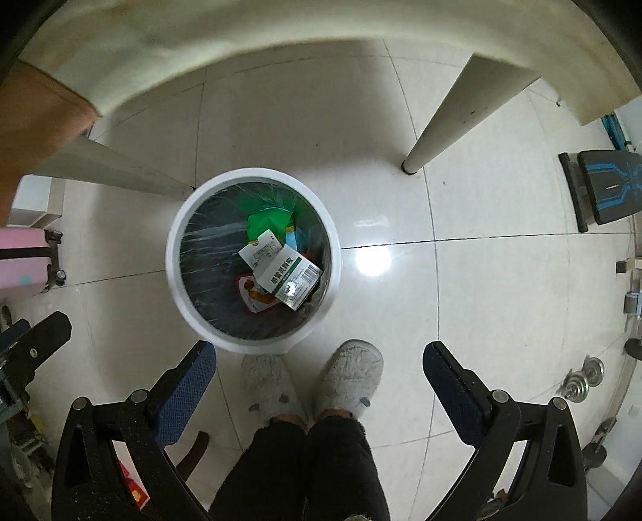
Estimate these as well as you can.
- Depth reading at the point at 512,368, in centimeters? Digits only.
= 53.4
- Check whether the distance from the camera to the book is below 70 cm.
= book not found
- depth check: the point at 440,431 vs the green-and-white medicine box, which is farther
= point at 440,431
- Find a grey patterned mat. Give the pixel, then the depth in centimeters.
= no grey patterned mat in view
